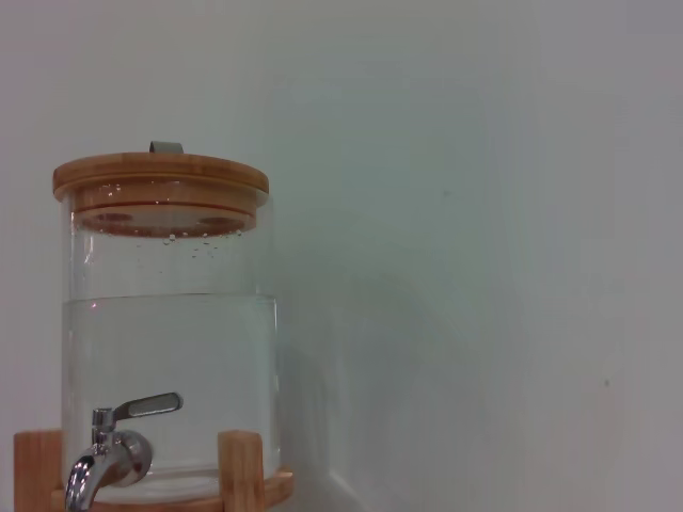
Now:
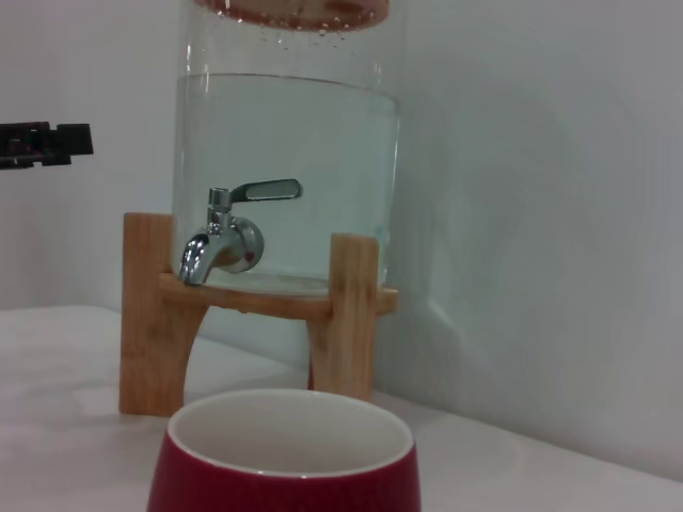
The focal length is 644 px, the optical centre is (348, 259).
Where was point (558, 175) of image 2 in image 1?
[424, 343]
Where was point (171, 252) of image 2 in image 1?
[62, 468]
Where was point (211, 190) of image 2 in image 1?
[95, 411]
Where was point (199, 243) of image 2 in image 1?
[84, 466]
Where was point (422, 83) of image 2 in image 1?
[298, 269]
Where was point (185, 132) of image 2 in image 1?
[70, 352]
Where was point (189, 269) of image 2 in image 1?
[75, 493]
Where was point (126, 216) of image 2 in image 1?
[16, 436]
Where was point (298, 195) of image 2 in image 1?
[178, 407]
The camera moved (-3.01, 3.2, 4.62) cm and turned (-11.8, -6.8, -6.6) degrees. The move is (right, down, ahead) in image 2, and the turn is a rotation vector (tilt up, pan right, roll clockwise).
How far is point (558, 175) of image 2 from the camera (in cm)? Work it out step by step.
Match in image 1: (424, 343)
Lens distortion: small
With the camera's turn undone = (424, 343) rotated by (11.8, 6.8, 6.6) degrees = (500, 223)
Parallax in x = 500 - 558 = -58 px
Pixels from centre = 500 - 348 = 152 px
Depth = (focal length * move right - pixels from centre * move ahead) / parallax = (644 * (-3.01) - 152 * 4.62) / (-58) = (-1938.44 - 702.24) / (-58) = -2640.68 / (-58) = 45.5 cm
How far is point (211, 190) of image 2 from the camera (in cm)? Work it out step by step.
Match in image 1: (95, 411)
Lens distortion: small
With the camera's turn undone = (95, 411) rotated by (11.8, 6.8, 6.6) degrees = (177, 249)
Parallax in y = 249 - 190 = 59 px
Pixels from centre = 249 - 259 = -10 px
Depth = (focal length * move down - pixels from centre * move ahead) / parallax = (644 * 3.2 - (-10) * 4.62) / 59 = (2060.8 - (-46.2)) / 59 = 2107 / 59 = 35.7 cm
